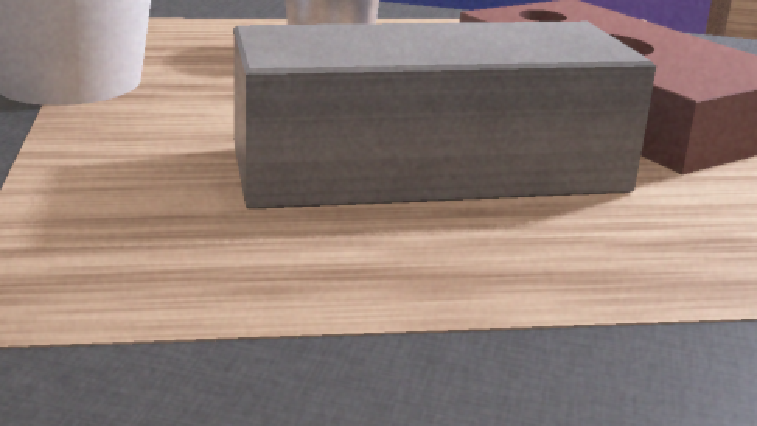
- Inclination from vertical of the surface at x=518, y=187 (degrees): 2 deg
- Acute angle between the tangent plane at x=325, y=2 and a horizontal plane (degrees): 87 deg
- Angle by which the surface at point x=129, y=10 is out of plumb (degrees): 9 deg
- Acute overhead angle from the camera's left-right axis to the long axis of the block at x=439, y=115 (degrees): 12 deg
